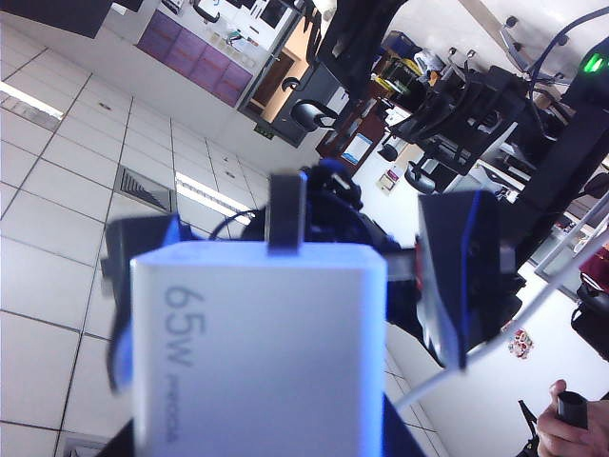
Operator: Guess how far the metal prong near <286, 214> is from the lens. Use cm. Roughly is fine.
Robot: 8 cm.
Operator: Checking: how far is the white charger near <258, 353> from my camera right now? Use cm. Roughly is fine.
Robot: The white charger near <258, 353> sits about 7 cm away.
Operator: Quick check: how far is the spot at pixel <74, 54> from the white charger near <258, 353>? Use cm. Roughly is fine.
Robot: 672 cm or so.
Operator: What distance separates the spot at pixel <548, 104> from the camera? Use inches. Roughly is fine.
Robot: About 120 in from the camera.
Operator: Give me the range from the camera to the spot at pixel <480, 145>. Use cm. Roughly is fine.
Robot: Somewhere near 303 cm.
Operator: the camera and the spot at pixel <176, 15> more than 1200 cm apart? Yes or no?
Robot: No.
